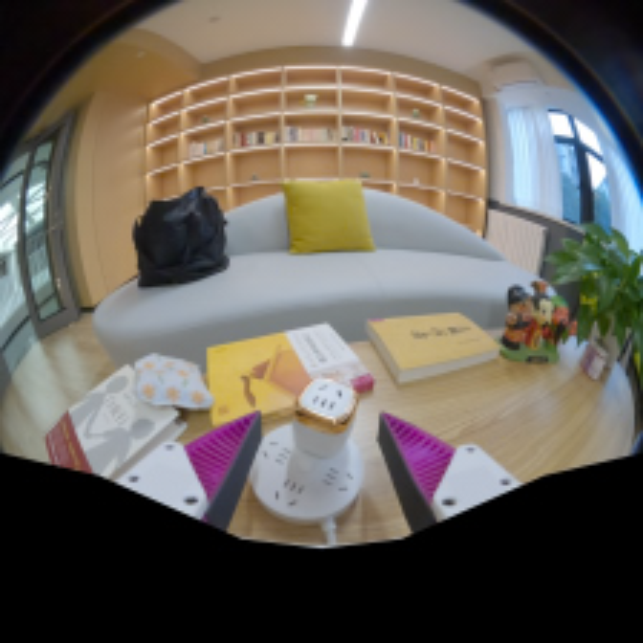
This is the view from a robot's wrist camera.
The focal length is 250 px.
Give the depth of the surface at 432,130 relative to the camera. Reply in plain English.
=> It's 78.2 in away.
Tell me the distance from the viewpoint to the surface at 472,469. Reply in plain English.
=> Roughly 3.0 in.
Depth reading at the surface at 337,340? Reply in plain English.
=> Around 14.7 in.
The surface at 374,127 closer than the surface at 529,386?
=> No.
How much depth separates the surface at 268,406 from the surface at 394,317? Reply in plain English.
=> 20.0 in, approximately.
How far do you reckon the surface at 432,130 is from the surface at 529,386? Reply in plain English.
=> About 116.6 in apart.
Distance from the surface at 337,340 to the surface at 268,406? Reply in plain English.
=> Approximately 6.0 in.
